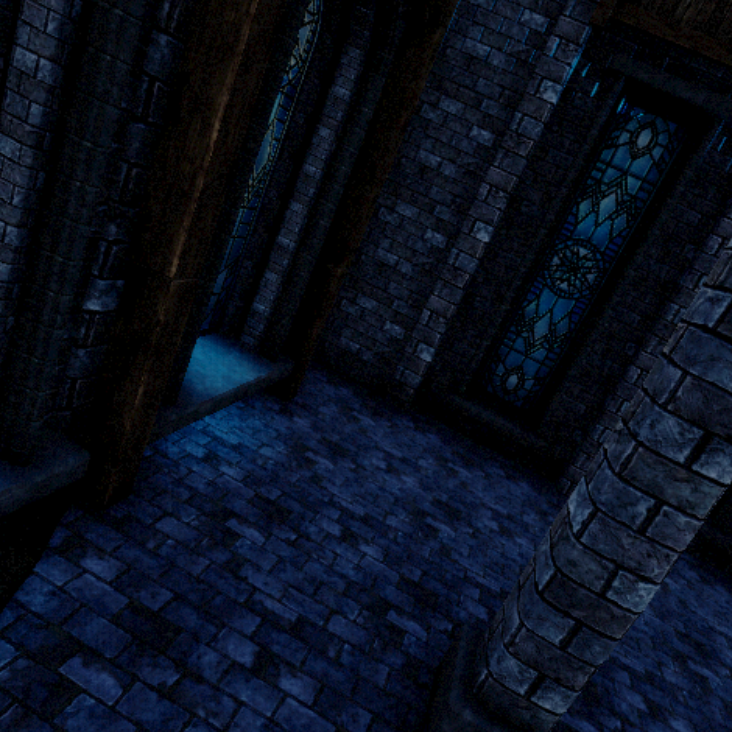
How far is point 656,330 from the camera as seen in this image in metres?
6.38

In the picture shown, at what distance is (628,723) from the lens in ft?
12.6

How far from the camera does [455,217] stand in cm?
699

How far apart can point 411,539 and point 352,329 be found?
377 centimetres

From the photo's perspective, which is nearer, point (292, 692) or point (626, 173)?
point (292, 692)

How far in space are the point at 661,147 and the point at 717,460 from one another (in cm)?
586

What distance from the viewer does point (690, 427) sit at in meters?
2.21

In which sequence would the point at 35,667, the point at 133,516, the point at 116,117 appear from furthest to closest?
the point at 133,516
the point at 35,667
the point at 116,117

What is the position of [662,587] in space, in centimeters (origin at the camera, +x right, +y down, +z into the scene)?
(373, 278, 592)

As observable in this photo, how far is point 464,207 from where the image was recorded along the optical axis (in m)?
6.93

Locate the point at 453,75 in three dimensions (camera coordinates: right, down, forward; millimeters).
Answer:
(1215, -3938, 6612)

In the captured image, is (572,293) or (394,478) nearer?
(394,478)

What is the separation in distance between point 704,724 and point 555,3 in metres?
8.00

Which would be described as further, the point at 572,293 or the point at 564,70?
the point at 572,293

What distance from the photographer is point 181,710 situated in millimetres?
2857

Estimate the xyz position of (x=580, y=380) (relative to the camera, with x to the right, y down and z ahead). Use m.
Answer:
(3.19, 0.22, 7.10)

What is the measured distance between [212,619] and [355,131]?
4441 mm

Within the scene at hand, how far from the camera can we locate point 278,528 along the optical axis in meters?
4.40

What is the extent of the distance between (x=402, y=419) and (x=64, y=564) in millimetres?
4776

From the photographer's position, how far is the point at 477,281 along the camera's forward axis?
23.9 ft

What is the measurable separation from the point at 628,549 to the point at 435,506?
11.0 ft

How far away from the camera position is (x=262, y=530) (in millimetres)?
4321

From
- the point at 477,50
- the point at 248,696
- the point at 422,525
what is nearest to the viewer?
the point at 248,696
